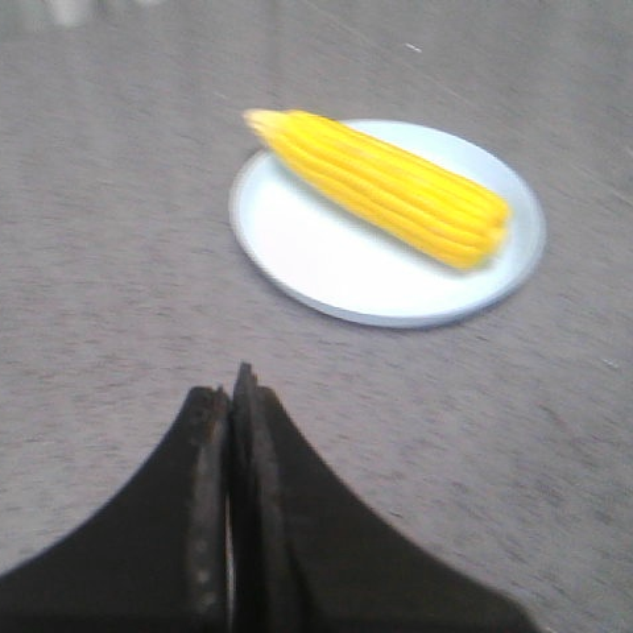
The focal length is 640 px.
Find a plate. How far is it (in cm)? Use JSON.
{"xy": [331, 260], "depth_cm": 39.2}
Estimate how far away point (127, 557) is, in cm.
6.6
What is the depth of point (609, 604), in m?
0.255
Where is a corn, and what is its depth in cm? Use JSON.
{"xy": [422, 203], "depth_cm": 36.4}
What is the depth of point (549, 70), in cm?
53.1
